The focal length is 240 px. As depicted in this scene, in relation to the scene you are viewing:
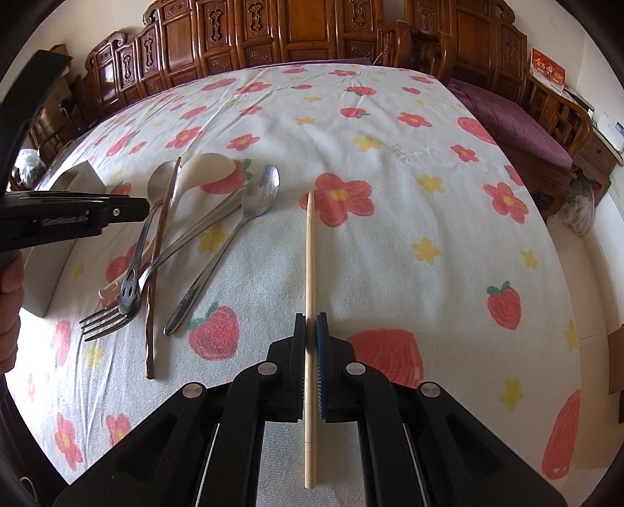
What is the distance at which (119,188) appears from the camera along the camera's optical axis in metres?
0.22

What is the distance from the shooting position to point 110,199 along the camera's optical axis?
119mm

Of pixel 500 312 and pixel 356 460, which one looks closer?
pixel 356 460

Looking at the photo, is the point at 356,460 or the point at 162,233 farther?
the point at 162,233

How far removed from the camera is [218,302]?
5.49 inches

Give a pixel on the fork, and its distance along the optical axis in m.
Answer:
(113,316), 0.132 m

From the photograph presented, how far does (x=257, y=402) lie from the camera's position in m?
0.06

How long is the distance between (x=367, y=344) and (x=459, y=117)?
0.35m

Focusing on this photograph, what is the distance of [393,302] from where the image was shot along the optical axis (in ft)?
0.43

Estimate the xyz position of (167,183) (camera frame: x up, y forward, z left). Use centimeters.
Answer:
(7.7, 19.3, 13.8)

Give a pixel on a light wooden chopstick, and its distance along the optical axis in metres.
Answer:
(309, 249), 0.151 metres

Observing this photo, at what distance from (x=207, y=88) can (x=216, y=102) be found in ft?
0.47

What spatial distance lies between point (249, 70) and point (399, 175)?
52.6 cm

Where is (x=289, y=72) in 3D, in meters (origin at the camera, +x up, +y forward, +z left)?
(0.397, 0.383, 0.044)

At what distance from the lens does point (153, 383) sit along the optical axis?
113 mm

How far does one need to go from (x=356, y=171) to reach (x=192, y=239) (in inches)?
5.68

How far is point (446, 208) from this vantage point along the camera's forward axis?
6.54 inches

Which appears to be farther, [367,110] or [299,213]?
[367,110]

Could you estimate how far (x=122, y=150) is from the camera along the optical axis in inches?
11.47
